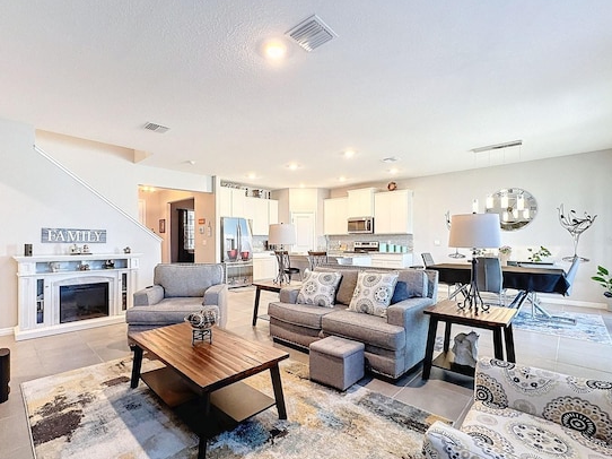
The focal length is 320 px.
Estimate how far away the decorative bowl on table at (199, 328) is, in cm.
245.3
